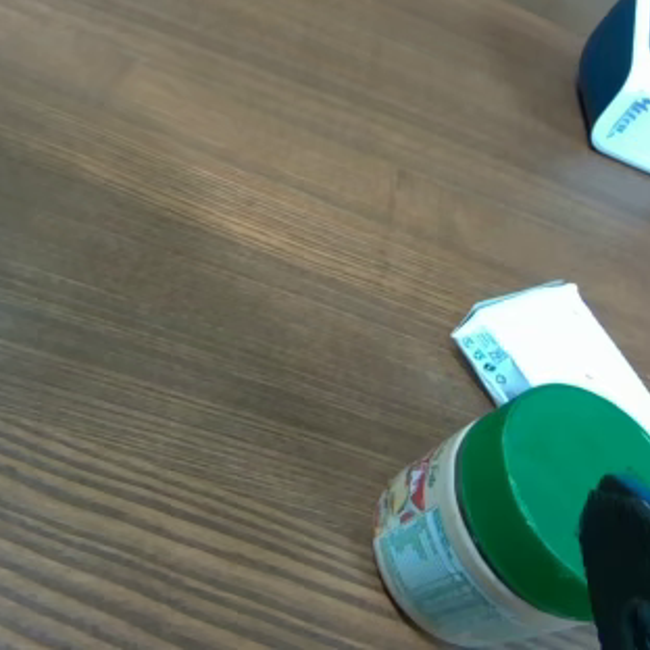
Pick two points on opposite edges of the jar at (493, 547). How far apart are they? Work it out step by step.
Real span ≈ 10.2 cm
Edges: (402, 612), (649, 437)
Apparent span = √((649 − 402)² + (612 − 437)²) = 303 px
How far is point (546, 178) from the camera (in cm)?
44.0
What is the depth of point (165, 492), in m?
0.244
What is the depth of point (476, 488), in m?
0.200
